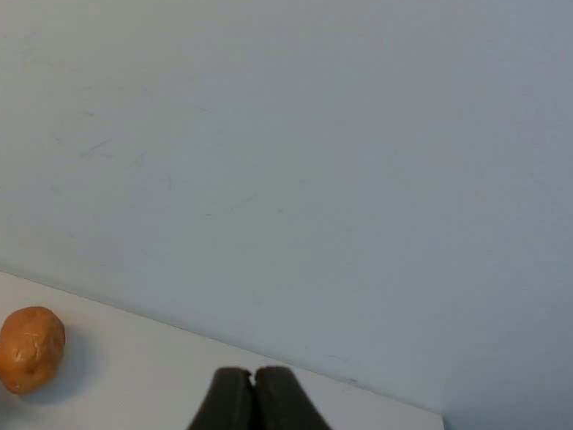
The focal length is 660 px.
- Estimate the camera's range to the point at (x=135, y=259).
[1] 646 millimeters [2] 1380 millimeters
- [1] 646 millimeters
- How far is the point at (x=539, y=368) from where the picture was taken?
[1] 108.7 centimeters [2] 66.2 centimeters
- [2] 66.2 centimeters
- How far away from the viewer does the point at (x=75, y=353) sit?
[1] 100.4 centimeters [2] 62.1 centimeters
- [2] 62.1 centimeters
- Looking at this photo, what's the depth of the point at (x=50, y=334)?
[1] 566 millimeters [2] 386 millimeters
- [1] 566 millimeters
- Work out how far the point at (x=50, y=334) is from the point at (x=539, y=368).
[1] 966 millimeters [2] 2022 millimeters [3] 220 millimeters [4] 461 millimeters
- [4] 461 millimeters
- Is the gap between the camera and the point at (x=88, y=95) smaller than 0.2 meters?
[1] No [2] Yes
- [1] No
